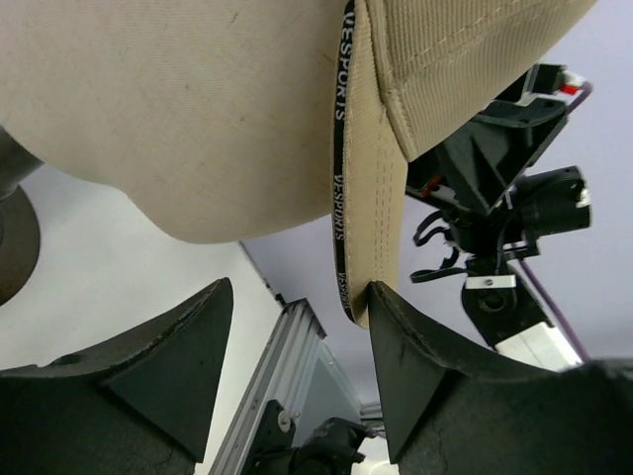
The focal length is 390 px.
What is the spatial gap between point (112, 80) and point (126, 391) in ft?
0.348

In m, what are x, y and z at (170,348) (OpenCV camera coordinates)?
(-0.032, 0.024, 0.086)

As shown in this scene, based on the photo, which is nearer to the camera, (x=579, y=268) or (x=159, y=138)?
(x=159, y=138)

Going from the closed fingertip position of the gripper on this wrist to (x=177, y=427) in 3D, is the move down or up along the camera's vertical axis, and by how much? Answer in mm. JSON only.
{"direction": "down", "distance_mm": 26}

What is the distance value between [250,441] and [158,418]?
47.7 cm

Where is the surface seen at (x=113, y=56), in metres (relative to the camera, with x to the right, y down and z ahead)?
(-0.064, -0.059, 0.122)

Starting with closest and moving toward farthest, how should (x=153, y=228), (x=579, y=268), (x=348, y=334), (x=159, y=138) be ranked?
(x=159, y=138), (x=153, y=228), (x=579, y=268), (x=348, y=334)

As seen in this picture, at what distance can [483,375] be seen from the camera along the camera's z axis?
6.3cm

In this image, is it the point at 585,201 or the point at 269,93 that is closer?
the point at 269,93

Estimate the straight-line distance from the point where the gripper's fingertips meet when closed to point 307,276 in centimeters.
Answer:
57.2

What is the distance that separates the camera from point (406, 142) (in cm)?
12.3

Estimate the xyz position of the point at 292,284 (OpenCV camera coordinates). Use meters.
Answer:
(-0.042, 0.080, 0.736)

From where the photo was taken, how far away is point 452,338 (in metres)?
0.089

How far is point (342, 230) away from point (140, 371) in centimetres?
6.6

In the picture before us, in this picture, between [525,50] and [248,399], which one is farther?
[248,399]

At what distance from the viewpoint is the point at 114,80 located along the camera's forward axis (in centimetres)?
12.7

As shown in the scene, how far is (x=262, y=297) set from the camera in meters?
0.650

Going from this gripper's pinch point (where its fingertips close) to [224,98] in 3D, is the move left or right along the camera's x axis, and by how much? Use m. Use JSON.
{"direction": "left", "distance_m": 0.023}

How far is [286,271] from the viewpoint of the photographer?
72.4 centimetres

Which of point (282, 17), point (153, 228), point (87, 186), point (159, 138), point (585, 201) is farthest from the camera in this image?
point (153, 228)

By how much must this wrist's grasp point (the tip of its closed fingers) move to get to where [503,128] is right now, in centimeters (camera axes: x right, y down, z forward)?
(13.1, -9.3, 10.7)

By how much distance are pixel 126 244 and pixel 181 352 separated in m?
0.396

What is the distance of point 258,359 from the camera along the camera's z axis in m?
0.586

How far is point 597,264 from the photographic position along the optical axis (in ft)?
1.915

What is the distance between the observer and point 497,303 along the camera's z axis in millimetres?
336

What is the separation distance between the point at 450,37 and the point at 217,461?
0.494m

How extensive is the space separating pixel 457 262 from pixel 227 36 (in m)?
0.350
